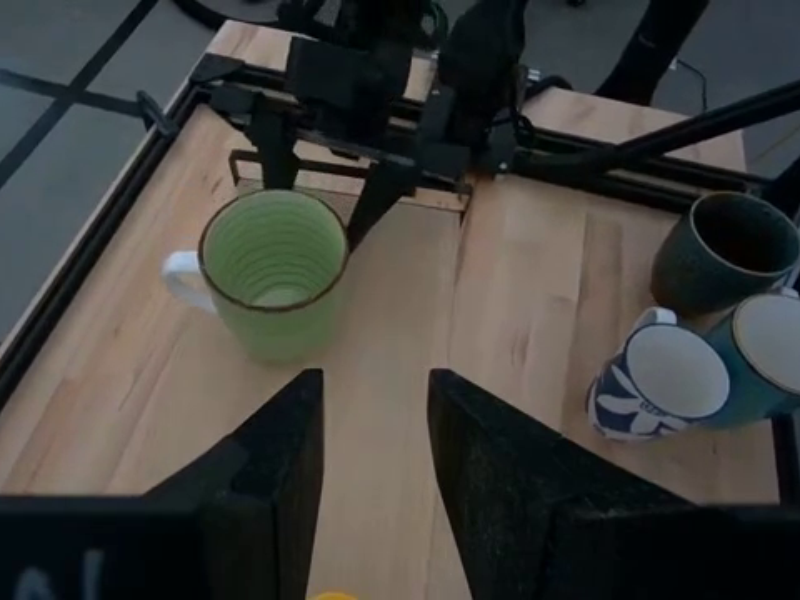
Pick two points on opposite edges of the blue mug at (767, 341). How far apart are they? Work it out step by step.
Real span ~ 10.0 cm
Opposite edges: (755, 295), (787, 412)
Apparent span = sqrt((787 - 755)**2 + (412 - 295)**2) = 121 px
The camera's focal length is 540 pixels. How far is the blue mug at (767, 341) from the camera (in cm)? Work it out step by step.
Depth = focal length * real span / apparent span = 540 * 10.0 / 121 = 44.6 cm
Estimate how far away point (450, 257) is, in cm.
61.5
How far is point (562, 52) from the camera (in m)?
2.133
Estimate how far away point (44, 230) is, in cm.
160.6
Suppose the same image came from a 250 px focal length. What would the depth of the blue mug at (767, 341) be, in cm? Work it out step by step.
Depth = focal length * real span / apparent span = 250 * 10.0 / 121 = 20.7 cm
